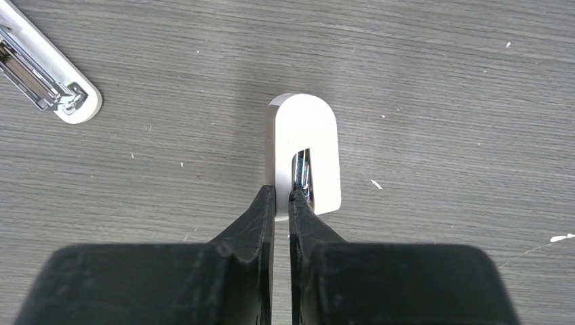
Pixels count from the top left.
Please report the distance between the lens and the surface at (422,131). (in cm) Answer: 21.7cm
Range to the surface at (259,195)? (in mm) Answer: 133mm
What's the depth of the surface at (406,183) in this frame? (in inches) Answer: 8.8in
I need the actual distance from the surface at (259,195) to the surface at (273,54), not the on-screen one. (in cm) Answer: 11.2cm
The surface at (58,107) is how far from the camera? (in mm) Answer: 187mm
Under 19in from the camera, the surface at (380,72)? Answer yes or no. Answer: Yes
